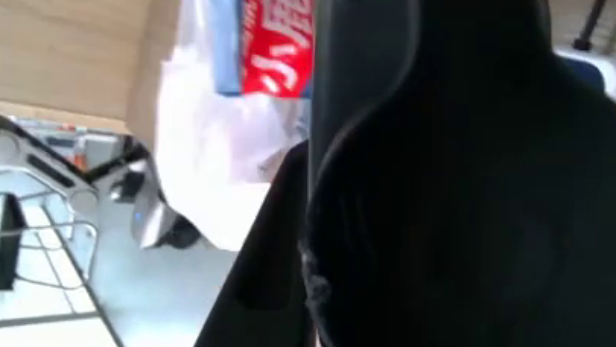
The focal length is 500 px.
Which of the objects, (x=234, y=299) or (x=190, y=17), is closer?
(x=234, y=299)

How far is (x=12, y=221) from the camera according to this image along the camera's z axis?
269.6 cm

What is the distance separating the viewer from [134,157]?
1912 mm

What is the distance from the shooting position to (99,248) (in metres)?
2.861

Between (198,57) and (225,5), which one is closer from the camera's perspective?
(225,5)

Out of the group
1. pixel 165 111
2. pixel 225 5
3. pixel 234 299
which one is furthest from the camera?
pixel 165 111

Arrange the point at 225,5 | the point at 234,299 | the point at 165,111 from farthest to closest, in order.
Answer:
the point at 165,111
the point at 225,5
the point at 234,299

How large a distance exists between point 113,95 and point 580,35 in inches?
25.09

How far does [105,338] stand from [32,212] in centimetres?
94.8

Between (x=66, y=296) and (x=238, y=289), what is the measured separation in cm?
302.7

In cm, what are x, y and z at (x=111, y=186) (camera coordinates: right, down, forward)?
(-72.0, 4.8, 192.3)

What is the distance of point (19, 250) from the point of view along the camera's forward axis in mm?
2768

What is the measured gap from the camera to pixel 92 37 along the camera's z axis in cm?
68.4

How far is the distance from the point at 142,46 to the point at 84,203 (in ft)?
4.116

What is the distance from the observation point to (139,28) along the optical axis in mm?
710

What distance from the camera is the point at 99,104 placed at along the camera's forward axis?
28.46 inches

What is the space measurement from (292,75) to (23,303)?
112.71 inches

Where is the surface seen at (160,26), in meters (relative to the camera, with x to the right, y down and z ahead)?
(-0.188, -0.190, 0.666)

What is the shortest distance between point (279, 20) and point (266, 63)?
0.022 meters

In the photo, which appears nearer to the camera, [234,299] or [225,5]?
[234,299]

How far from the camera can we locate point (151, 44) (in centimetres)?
68.3

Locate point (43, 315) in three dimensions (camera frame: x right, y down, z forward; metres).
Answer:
(-1.319, 0.717, 2.612)

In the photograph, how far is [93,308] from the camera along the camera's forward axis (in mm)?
2738
